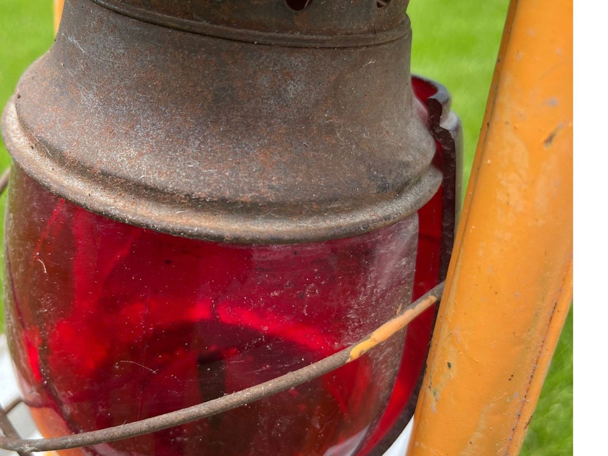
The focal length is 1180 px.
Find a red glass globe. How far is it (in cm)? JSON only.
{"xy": [199, 351], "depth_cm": 24.6}
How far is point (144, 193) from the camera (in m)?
0.235
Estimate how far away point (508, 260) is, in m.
0.228
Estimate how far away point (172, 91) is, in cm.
23.8
